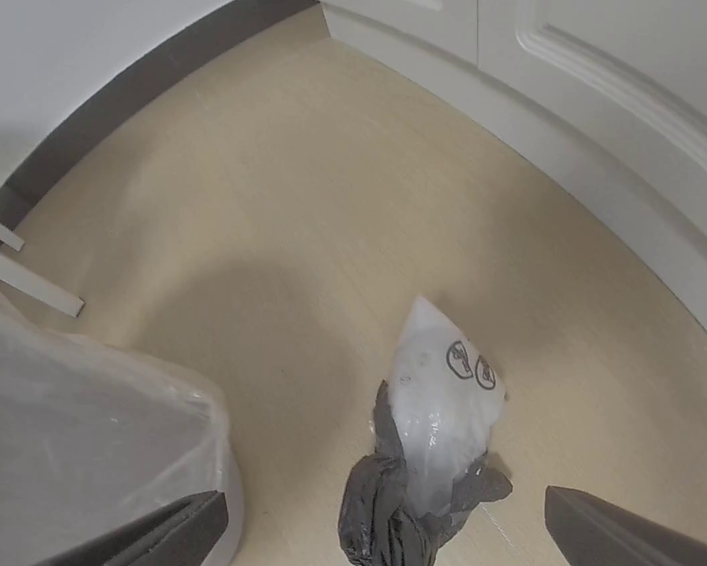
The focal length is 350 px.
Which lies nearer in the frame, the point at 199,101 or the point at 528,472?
the point at 528,472

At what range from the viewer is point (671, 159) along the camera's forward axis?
0.580ft

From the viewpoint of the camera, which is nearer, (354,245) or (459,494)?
(459,494)

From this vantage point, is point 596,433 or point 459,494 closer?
point 459,494

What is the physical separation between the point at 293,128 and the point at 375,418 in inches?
16.16

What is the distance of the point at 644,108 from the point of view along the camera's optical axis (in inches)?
7.00

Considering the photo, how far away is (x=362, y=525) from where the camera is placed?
15.5 centimetres

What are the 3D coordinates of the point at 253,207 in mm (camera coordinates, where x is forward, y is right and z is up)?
(415, -122, 92)

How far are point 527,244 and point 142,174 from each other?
58.8 cm

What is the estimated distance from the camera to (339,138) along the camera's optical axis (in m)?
0.436

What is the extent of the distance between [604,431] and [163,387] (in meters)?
0.306

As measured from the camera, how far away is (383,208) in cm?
36.5

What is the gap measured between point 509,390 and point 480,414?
67 mm

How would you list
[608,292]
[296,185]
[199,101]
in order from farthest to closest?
[199,101]
[296,185]
[608,292]

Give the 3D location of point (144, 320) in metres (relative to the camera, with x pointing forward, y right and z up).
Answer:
(0.382, -0.252, -0.040)

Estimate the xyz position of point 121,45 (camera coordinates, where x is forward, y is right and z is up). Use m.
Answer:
(0.551, -0.463, 0.479)

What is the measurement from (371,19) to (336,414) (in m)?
0.509

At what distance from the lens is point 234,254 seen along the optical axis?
388mm

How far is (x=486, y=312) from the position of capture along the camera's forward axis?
11.30 inches

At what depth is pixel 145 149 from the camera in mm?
571

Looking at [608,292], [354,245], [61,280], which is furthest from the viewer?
[61,280]

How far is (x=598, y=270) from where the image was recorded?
27.7 centimetres

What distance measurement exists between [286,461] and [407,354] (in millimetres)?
154
